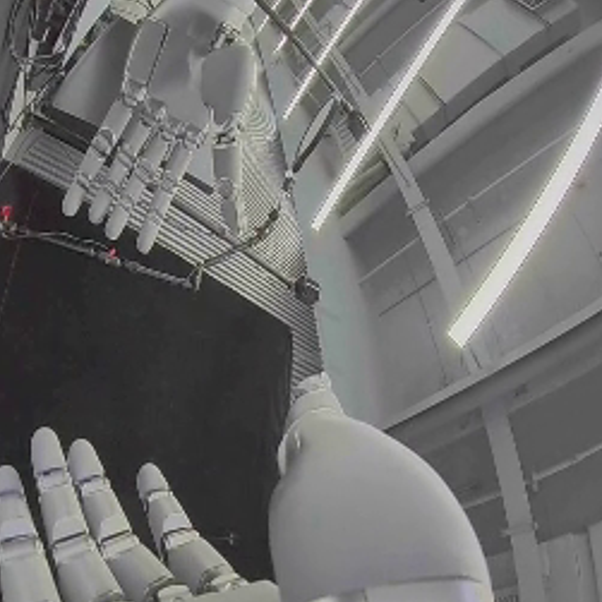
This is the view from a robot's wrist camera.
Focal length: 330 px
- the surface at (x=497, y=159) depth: 2.84 m
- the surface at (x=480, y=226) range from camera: 2.87 m
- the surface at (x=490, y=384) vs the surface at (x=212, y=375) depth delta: 0.52 m
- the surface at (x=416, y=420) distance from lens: 2.25 m
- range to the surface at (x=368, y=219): 3.58 m
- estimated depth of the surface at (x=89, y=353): 0.83 m
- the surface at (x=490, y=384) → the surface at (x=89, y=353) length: 1.97 m
